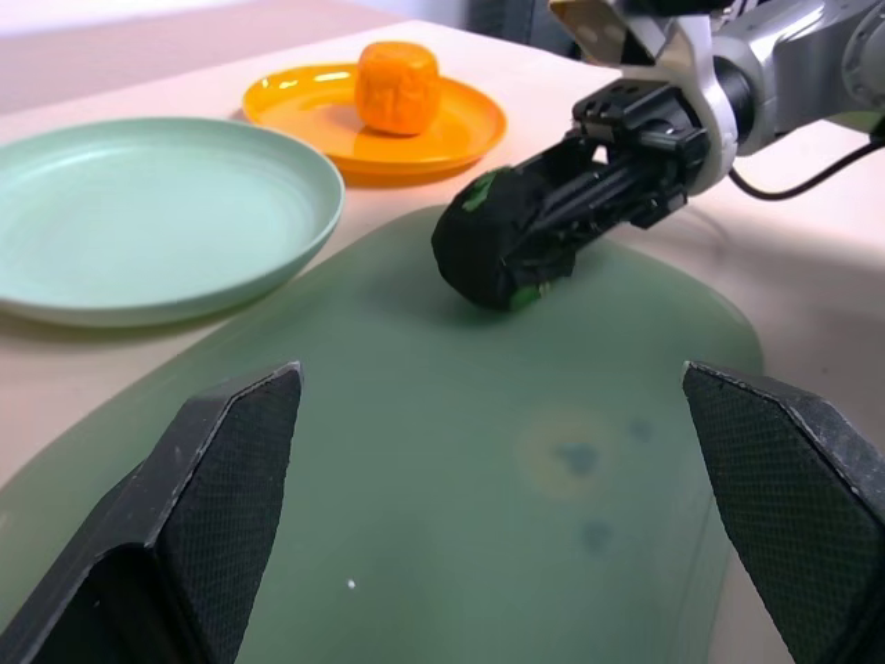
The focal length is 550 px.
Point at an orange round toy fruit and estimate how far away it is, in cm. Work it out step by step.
Pixel: (397, 72)
Edges: (398, 42), (398, 133)
Size in the image = 133 - 42 = 91 px
Real size ≈ 6.3 cm
Distance = focal length · real size / size in the image = 550 · 6.3 / 91 = 38.1 cm
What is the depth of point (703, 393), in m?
0.096
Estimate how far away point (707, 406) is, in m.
0.094
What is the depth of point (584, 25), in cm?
24.7
